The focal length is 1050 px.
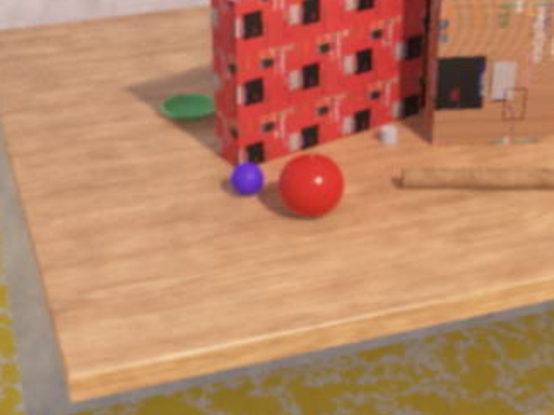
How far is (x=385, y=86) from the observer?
1.406 meters

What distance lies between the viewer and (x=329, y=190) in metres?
1.178

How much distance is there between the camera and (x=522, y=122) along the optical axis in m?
1.368

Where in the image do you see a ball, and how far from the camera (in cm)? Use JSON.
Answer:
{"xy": [247, 178], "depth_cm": 123.7}

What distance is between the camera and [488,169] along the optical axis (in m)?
1.262

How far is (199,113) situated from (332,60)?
22.8 centimetres

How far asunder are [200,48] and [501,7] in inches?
22.46

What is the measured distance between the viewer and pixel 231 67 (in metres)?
1.260

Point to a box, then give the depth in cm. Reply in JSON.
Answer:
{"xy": [317, 55], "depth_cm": 131.5}

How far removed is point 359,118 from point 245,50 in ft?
0.741

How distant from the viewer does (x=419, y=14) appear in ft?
4.556

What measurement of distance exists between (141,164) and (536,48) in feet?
1.697

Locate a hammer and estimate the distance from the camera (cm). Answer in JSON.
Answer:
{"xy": [544, 178], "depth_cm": 125.6}

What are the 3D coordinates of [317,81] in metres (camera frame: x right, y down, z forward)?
(0.051, -0.161, 1.332)

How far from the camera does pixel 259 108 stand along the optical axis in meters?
1.295

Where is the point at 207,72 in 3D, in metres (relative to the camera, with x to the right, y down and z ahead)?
(-0.106, -0.207, 1.606)

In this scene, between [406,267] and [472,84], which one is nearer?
[406,267]

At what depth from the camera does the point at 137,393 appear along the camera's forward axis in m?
2.250
